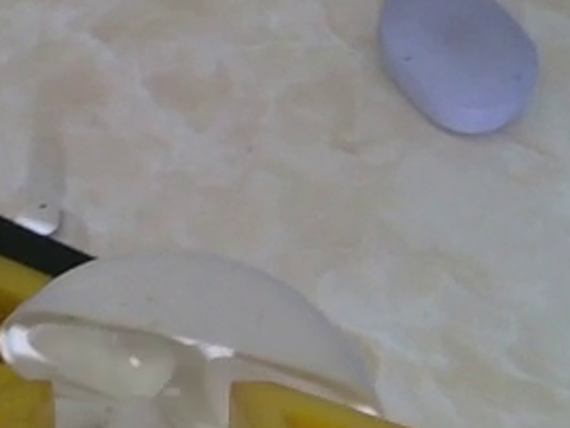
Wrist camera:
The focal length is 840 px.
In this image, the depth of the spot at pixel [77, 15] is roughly three hundred thirty-eight millimetres.
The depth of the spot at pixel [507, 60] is two hundred eighty-eight millimetres.
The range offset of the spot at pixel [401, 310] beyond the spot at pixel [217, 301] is one hundred eighty-six millimetres.
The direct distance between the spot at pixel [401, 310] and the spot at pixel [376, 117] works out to seventy-one millimetres.
